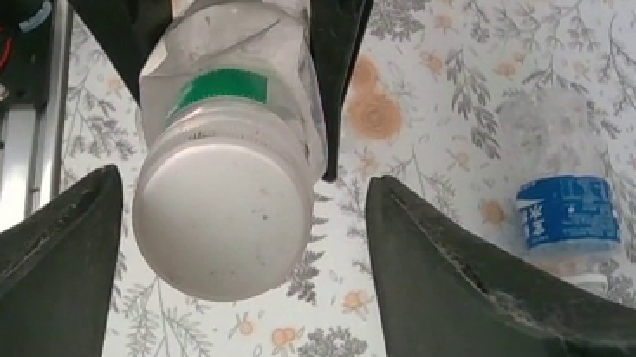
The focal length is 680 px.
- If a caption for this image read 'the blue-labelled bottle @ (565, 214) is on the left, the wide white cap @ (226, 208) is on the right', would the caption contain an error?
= yes
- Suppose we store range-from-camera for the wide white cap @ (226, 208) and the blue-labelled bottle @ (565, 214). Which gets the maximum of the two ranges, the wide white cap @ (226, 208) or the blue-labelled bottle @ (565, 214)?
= the blue-labelled bottle
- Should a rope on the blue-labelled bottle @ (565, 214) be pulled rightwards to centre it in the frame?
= no
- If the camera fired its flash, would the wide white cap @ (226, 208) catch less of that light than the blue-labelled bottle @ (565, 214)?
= no
